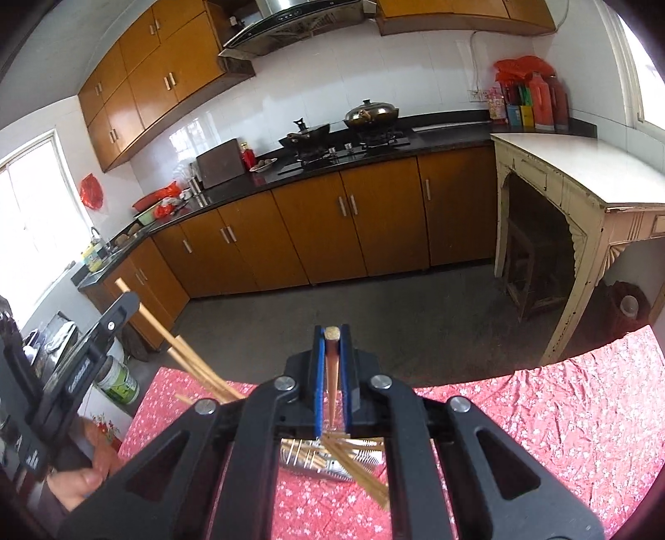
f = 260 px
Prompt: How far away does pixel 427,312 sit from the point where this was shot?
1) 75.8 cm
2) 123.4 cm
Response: 2) 123.4 cm

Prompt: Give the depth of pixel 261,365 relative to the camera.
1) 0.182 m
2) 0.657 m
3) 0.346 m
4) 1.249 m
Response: 4) 1.249 m

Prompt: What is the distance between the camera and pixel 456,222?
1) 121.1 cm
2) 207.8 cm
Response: 1) 121.1 cm

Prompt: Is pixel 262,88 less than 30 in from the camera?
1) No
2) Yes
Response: 1) No

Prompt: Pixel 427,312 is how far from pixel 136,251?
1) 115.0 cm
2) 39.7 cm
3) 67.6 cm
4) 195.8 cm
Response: 4) 195.8 cm

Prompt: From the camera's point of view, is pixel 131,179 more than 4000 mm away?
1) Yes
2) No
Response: 2) No

